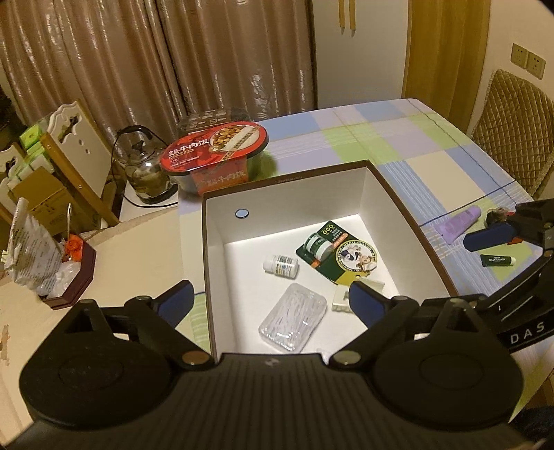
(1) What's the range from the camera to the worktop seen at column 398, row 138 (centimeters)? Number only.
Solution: 57.7
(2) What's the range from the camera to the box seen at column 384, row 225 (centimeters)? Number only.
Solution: 34.4
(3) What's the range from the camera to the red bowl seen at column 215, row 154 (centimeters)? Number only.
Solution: 43.4
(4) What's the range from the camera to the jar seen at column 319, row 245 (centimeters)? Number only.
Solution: 36.6
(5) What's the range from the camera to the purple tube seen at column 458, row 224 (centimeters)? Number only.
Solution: 37.2
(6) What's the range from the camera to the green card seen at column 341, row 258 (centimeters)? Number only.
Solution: 37.9
